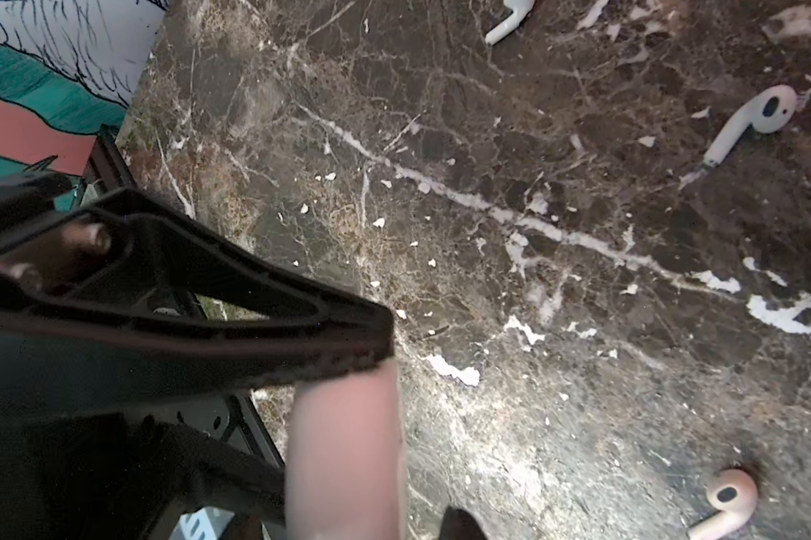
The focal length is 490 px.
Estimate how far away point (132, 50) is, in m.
0.579
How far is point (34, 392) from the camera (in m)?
0.080
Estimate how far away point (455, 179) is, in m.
0.273
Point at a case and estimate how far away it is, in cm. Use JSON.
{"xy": [345, 483], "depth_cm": 8.3}
